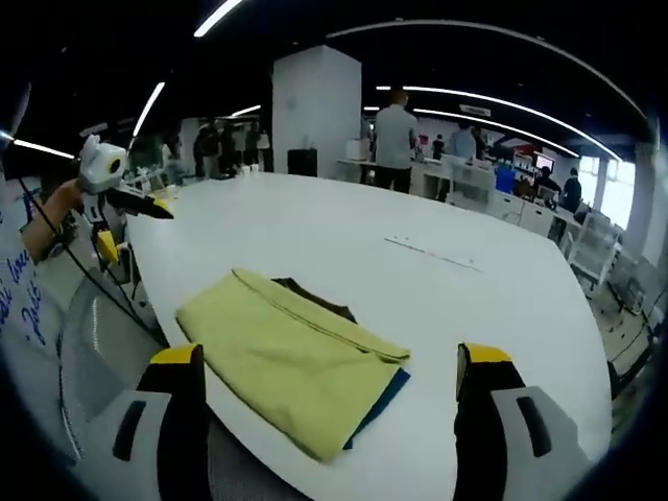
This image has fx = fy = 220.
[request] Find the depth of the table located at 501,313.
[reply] roughly 33 centimeters
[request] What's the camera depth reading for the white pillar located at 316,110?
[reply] roughly 257 centimeters
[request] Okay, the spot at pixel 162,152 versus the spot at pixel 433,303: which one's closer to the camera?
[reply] the spot at pixel 433,303
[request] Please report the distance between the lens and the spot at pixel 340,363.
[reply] roughly 26 centimeters
